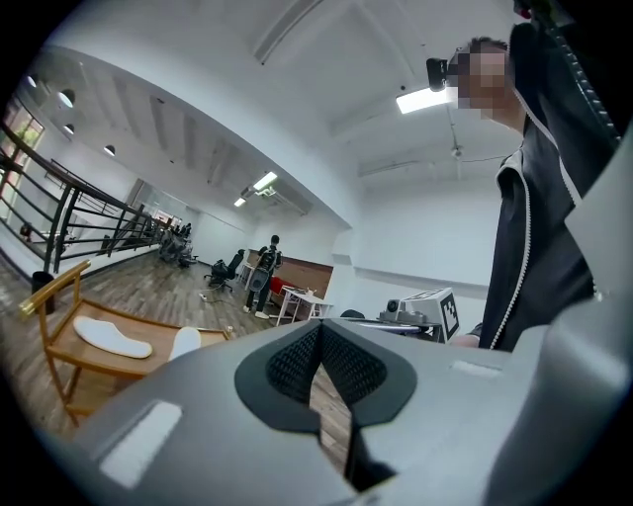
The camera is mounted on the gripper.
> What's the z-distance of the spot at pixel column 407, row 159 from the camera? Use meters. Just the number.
1.94
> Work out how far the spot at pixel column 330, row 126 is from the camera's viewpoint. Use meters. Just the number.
2.00
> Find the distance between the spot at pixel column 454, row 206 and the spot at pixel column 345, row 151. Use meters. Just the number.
1.94
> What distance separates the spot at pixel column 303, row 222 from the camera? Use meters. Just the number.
4.18
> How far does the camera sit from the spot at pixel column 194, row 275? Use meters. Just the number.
3.34
